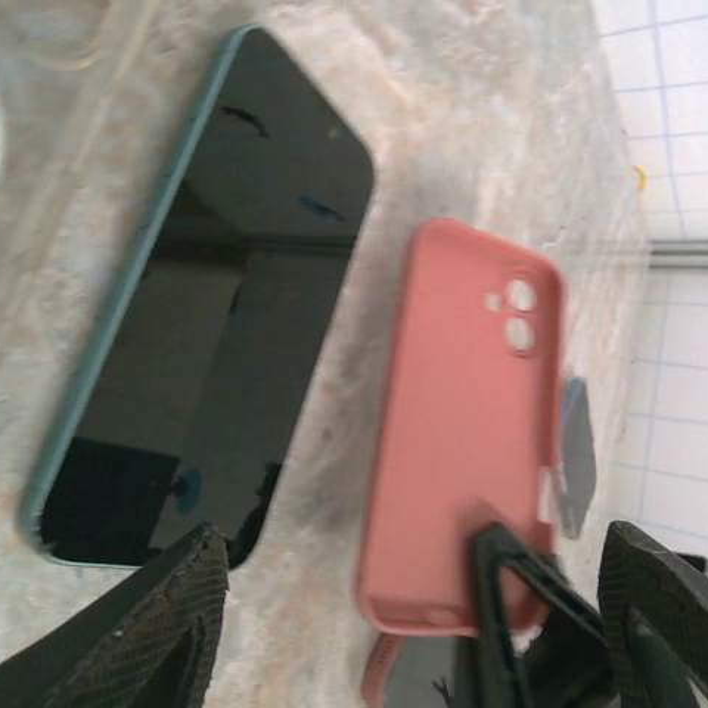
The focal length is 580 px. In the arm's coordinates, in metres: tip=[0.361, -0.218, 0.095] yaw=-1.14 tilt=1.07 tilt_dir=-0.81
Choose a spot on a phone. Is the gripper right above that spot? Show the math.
Phone: pixel (168, 438)
Where the gripper would land: (117, 467)
Error right in the picture: about 0.015 m
Error up in the picture: about 0.003 m
Picture right, in the arm's axes = (cos(yaw), sin(yaw)) = (cos(-1.14), sin(-1.14)) = (0.418, -0.909)
Picture up, in the arm's axes = (-sin(yaw), cos(yaw)) = (0.909, 0.418)
Move = error right * picture right + error up * picture up = 0.015 * (0.418, -0.909) + 0.003 * (0.909, 0.418) = (0.009, -0.012) m
New position = tip + move = (0.361, -0.218) + (0.009, -0.012) = (0.370, -0.230) m
Distance to move = sqrt(0.009^2 + (-0.012)^2) = 0.015 m
Lined up (within 0.02 m)? 0.015 < 0.02, so yes
